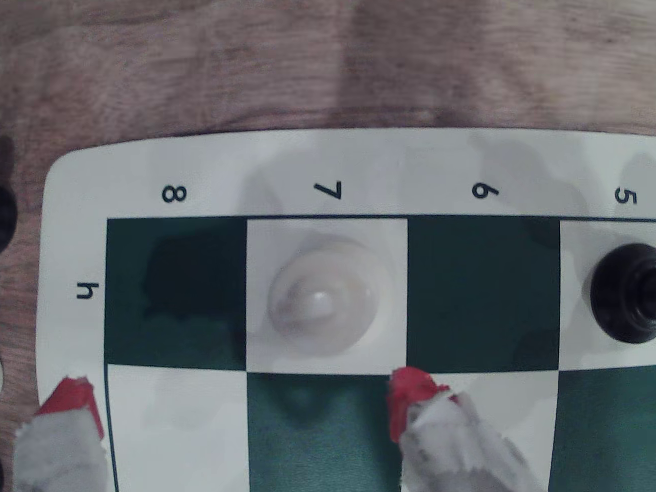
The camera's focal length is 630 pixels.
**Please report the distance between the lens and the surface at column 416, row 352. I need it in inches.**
5.6 in

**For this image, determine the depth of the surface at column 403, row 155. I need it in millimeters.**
145 mm

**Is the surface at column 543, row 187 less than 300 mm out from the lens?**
yep

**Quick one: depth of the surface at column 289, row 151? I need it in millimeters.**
148 mm

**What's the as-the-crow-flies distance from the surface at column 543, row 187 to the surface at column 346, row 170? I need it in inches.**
1.9 in

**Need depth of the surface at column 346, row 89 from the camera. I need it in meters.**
0.149 m

